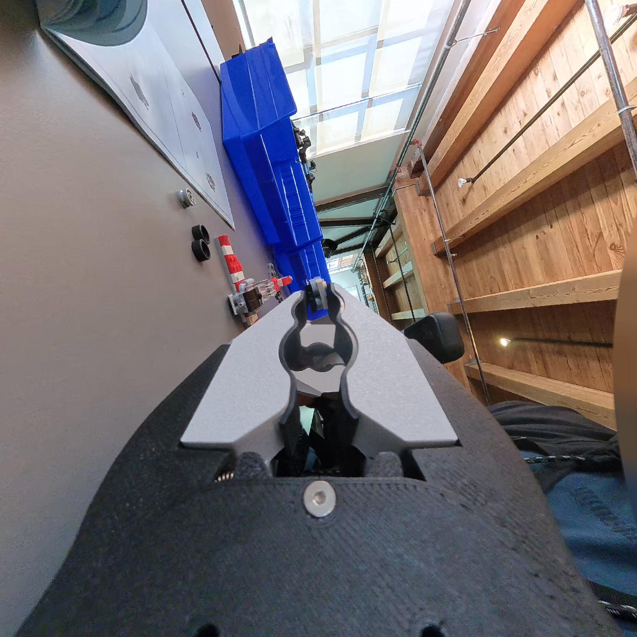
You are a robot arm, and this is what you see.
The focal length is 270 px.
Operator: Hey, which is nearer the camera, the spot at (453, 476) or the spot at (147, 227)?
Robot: spot at (453, 476)
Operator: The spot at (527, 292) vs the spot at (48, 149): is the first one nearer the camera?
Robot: No
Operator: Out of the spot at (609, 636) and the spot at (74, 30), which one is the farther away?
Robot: spot at (74, 30)
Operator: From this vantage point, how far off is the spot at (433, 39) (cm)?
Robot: 291.8
